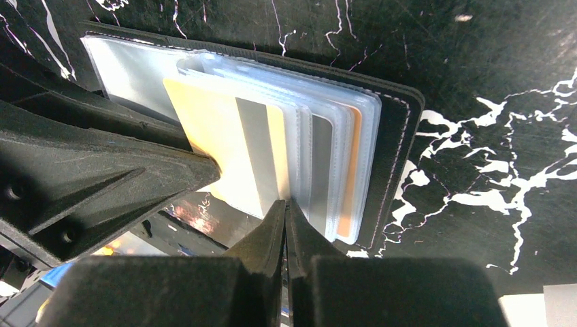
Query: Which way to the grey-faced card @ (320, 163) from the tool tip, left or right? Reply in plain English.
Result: In the photo, the grey-faced card @ (320, 163) is found to the right of the gripper.
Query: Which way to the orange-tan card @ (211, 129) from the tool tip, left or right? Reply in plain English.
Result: In the photo, the orange-tan card @ (211, 129) is found to the left of the gripper.
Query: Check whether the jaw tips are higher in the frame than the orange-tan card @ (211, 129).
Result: No.
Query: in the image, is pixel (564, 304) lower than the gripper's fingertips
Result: Yes.
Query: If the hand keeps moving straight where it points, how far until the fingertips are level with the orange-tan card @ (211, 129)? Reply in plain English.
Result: Projected onto the approach axis, the distance from the fingertips to the orange-tan card @ (211, 129) comes to 1.4 centimeters.
